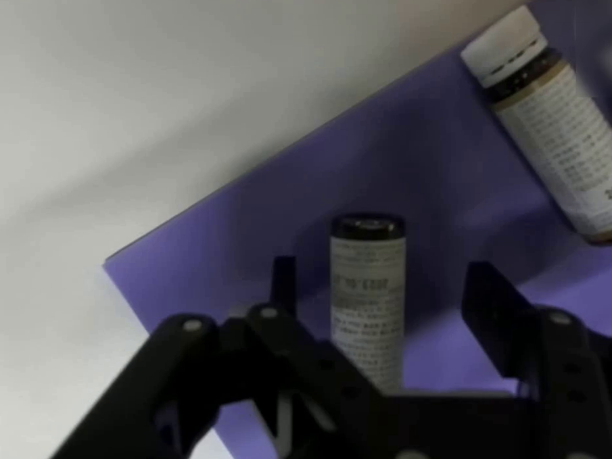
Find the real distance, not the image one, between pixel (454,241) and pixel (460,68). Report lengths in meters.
0.06 m

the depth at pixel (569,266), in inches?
7 in

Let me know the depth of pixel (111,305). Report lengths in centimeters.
17 cm

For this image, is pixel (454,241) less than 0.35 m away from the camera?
yes

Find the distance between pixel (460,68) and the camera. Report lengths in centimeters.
16 cm

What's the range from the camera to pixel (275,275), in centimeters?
15 cm

